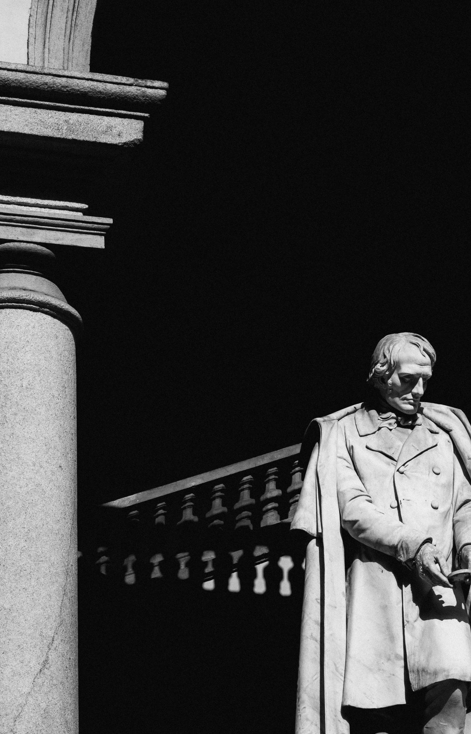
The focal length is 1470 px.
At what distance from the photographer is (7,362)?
22.1 feet

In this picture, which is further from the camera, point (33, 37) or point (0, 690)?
point (33, 37)

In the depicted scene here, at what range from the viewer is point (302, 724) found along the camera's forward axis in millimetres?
6921

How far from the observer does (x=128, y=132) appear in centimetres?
727

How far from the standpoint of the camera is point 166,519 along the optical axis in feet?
33.1

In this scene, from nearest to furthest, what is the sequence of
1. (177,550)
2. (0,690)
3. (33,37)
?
(0,690) → (33,37) → (177,550)

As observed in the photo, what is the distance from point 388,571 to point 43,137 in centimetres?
268

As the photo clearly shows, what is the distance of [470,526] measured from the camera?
7.19 meters

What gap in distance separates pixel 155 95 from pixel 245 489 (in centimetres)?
362

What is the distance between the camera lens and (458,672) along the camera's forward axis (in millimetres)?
6753

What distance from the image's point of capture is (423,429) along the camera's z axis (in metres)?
7.62

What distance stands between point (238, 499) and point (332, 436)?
281 cm

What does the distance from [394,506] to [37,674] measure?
78.7 inches

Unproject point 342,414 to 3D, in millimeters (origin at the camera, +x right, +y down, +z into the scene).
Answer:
(562, 249, 7742)

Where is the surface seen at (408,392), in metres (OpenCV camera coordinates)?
(0.89, 0.13, 7.58)

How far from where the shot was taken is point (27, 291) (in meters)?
6.86

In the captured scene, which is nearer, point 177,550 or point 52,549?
point 52,549

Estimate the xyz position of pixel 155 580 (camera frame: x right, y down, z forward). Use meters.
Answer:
(-0.53, 1.42, 9.81)

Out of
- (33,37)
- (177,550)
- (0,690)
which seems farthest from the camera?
(177,550)

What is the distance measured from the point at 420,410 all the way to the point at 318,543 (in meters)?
0.99

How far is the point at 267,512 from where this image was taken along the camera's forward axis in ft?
32.9

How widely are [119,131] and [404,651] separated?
2.86 m
